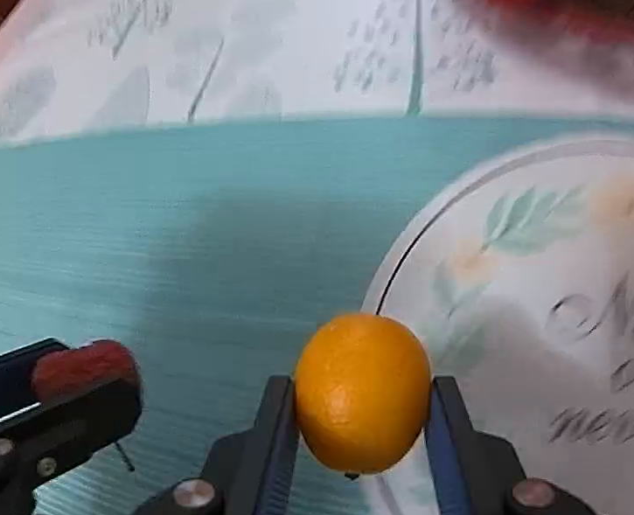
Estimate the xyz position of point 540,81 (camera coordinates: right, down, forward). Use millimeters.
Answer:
(107, -85, 231)

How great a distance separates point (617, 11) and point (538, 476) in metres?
0.20

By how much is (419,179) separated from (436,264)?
0.04m

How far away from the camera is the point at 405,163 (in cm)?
23.3

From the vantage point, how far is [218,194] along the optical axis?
0.26 metres

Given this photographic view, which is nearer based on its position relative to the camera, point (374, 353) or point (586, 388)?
point (374, 353)

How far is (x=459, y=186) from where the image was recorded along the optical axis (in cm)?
22.0

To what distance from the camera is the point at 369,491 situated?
17.6 cm

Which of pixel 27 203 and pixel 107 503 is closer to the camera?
pixel 107 503

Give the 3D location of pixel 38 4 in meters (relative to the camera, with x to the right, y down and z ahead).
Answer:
(-0.304, -0.267, 0.472)

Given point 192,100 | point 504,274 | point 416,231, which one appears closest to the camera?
point 504,274

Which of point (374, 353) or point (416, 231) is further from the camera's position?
point (416, 231)

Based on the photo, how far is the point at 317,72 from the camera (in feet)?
0.91

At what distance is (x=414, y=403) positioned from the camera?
111mm

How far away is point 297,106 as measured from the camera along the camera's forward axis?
0.27m

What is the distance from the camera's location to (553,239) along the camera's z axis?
19.6cm

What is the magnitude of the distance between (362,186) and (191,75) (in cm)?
14.8

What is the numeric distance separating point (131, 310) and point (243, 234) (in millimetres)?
65

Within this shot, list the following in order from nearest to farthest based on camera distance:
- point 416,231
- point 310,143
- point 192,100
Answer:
point 416,231
point 310,143
point 192,100

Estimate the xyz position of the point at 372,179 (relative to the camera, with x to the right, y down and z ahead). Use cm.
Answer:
(2.4, -3.4, 23.4)

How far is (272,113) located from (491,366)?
6.68 inches

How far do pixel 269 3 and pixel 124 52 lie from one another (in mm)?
115

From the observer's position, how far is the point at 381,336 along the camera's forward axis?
115 millimetres
